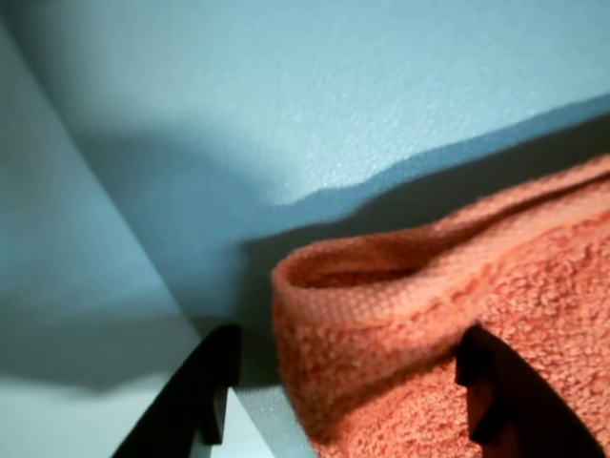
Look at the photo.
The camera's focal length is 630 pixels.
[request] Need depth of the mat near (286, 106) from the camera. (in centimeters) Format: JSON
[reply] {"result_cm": 11.0}
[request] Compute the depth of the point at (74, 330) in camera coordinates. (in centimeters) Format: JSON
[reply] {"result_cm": 13.2}
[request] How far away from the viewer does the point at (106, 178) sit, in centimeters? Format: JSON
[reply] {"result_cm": 11.6}
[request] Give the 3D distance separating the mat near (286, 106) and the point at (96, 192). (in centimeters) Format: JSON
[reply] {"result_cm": 4.0}
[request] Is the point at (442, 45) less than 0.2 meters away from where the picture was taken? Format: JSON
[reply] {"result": true}
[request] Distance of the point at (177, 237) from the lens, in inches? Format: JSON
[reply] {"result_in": 4.8}
